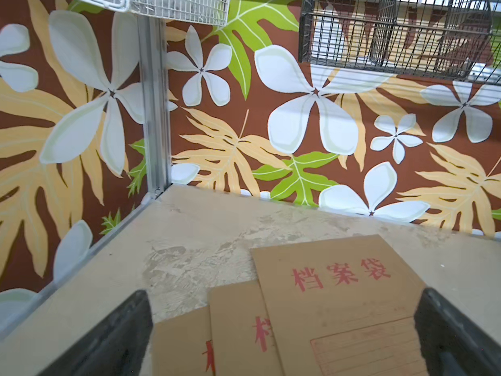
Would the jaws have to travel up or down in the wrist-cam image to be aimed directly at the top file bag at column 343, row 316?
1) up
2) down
2
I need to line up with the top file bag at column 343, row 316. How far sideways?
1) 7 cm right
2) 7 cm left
1
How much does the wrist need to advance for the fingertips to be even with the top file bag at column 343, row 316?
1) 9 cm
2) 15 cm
2
